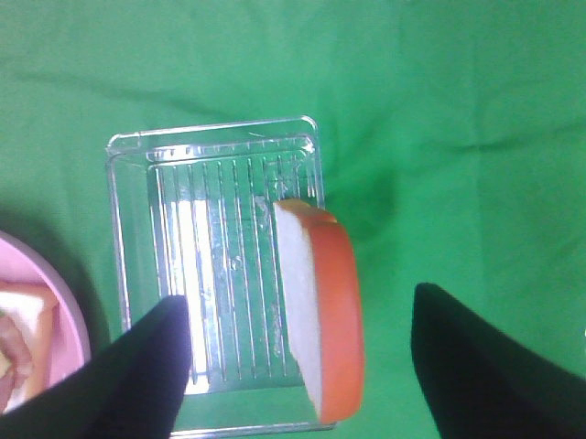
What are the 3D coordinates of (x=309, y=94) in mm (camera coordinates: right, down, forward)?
(11, -79, 331)

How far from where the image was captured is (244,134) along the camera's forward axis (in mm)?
333

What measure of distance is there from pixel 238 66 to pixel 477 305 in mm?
244

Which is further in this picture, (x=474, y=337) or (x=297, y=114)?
(x=297, y=114)

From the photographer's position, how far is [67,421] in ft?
0.215

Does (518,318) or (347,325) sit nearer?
(347,325)

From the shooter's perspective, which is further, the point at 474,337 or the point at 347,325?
the point at 347,325

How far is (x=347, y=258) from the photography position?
0.676 feet

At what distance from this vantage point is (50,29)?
1.095ft

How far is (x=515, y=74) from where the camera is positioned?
327 millimetres

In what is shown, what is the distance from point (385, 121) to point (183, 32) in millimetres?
159

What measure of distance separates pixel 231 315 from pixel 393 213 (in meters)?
0.140

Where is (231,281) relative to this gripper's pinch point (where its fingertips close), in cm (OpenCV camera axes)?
(-4.6, 2.6, 21.5)

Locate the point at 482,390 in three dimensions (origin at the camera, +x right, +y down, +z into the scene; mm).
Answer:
(34, 34, 83)

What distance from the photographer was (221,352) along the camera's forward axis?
1.105ft

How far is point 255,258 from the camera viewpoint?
0.334 meters

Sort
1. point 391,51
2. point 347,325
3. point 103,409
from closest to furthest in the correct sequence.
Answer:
point 103,409, point 347,325, point 391,51

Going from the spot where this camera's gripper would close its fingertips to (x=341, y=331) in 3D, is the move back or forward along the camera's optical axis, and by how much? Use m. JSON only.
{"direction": "forward", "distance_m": 0.079}

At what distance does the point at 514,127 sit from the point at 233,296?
0.236 m

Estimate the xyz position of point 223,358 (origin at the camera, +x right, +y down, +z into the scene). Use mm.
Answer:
(-51, 115, 337)

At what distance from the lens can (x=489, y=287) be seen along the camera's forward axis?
1.087 ft

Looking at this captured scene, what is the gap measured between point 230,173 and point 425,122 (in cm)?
14.6

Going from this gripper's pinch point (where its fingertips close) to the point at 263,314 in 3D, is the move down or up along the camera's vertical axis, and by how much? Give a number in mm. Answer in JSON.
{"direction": "down", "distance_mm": 50}

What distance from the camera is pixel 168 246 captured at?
0.336 metres

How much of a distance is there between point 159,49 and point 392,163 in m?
0.187

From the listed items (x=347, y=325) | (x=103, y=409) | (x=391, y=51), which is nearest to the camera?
(x=103, y=409)

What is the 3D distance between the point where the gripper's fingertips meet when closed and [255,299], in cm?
21.9
